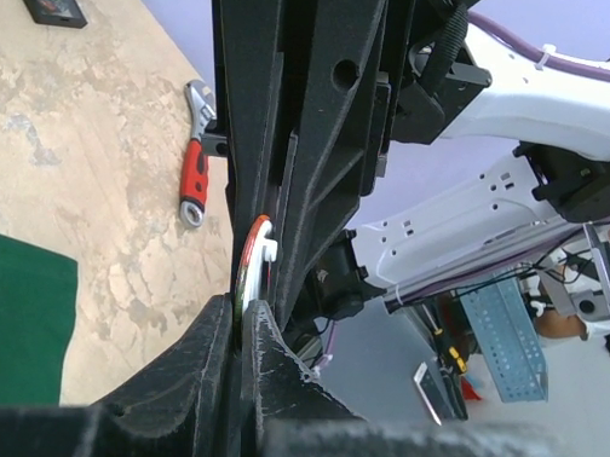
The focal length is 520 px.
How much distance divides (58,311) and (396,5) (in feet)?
1.14

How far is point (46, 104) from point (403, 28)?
0.42 metres

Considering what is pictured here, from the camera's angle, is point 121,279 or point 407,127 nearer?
point 407,127

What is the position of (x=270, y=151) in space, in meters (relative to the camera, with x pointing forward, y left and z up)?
(0.163, 0.011, 0.024)

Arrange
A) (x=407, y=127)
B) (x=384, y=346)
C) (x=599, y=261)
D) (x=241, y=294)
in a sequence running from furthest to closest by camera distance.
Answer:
(x=384, y=346) > (x=599, y=261) > (x=407, y=127) > (x=241, y=294)

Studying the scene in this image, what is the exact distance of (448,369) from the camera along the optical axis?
1081 mm

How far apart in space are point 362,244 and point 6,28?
1.398 feet

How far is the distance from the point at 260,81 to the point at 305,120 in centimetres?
1.9

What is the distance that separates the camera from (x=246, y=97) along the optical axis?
162 millimetres

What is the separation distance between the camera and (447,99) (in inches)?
12.37

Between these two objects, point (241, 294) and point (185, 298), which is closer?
point (241, 294)

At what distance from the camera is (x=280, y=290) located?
16.5 centimetres

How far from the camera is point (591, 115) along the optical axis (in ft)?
1.25

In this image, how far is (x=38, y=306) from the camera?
15.45 inches

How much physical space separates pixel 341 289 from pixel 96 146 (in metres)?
0.30

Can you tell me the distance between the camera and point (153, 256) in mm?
529

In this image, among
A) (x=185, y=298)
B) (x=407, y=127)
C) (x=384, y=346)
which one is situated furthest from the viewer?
(x=384, y=346)

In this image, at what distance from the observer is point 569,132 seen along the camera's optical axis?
390 mm

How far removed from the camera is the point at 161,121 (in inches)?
25.17

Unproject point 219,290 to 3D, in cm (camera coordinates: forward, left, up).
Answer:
(59.9, 9.9, -7.2)

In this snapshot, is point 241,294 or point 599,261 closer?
point 241,294

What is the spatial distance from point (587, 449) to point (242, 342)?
295.9cm

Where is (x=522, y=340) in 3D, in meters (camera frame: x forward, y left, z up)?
(1.114, -0.447, -0.231)
